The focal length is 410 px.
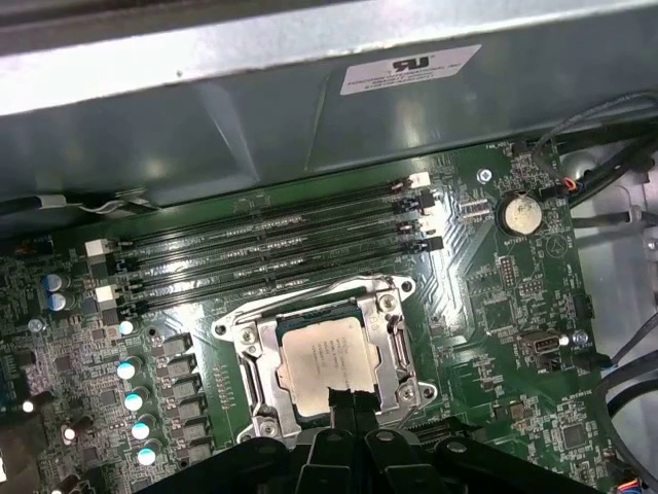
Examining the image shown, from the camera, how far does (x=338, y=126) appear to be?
12.7cm

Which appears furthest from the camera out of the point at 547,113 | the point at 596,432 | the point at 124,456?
the point at 596,432

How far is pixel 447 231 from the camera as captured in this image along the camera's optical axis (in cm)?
21.2

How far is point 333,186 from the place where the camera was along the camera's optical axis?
20.4cm

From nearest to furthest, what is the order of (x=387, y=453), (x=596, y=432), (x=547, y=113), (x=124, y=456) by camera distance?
1. (x=387, y=453)
2. (x=547, y=113)
3. (x=124, y=456)
4. (x=596, y=432)

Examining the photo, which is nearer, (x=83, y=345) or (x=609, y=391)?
(x=83, y=345)

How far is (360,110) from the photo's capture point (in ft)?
0.38

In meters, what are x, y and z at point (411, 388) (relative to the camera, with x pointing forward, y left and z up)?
(0.205, -0.043, -0.068)

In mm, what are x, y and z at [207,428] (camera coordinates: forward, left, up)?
(198, 59, -86)

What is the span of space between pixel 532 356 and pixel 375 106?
0.559ft

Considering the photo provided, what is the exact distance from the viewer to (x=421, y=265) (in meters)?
0.21

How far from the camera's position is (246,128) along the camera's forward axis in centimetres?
11.1

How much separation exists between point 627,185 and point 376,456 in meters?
0.23

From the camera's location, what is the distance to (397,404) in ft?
0.67

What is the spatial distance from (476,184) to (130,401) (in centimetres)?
20.2

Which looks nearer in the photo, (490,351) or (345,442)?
(345,442)

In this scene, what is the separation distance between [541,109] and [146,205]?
0.18m

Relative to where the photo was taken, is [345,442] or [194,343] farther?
[194,343]

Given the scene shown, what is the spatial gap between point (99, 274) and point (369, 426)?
132 mm

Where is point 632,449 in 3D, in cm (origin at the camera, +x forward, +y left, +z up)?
(24.0, -18.2, -11.7)

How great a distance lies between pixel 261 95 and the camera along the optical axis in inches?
3.56

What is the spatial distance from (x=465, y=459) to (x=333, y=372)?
0.331ft

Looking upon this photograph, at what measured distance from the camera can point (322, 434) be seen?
0.12 m
